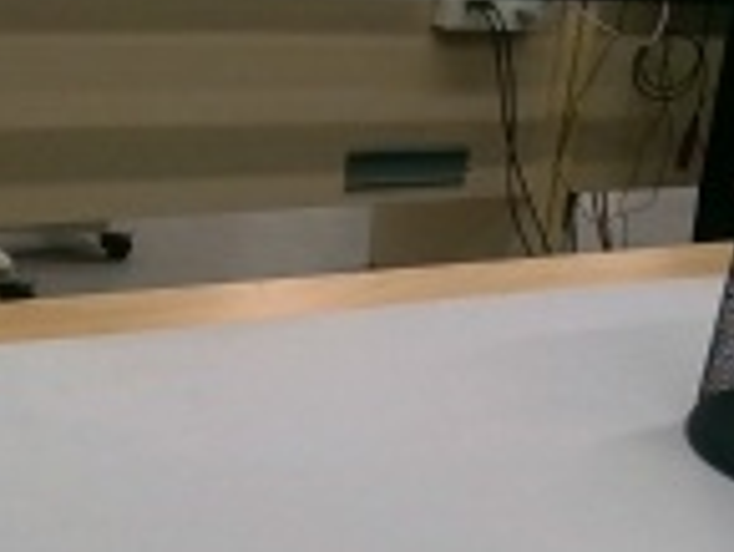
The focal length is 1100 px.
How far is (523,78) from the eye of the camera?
1.718 metres

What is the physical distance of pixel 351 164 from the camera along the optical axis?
1671 mm

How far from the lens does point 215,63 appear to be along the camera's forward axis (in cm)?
152.4

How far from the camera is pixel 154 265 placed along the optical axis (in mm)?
2213

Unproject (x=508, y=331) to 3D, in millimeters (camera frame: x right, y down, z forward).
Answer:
(63, 26, 498)

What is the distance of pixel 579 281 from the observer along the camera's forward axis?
2.089 feet

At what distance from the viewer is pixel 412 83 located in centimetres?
165.3

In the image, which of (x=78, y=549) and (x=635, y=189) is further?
(x=635, y=189)

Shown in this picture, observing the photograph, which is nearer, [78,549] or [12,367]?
[78,549]

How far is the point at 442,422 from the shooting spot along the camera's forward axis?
1.342ft

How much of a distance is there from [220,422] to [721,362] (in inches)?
7.15

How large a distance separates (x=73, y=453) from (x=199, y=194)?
1255 millimetres

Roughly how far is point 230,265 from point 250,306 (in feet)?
5.623

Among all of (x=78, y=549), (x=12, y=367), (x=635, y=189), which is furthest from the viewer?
(x=635, y=189)

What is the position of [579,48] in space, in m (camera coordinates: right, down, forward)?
(0.324, -0.347, 1.735)

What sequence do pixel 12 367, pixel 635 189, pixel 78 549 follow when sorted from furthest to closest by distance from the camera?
1. pixel 635 189
2. pixel 12 367
3. pixel 78 549

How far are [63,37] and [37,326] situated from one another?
0.998 meters

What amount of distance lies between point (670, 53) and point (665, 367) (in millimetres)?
1432

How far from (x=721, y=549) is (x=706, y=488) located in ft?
0.120

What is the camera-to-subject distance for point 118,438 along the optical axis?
14.75 inches

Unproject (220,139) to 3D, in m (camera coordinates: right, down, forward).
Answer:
(-0.210, -0.191, 1.574)

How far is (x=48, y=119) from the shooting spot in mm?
1455
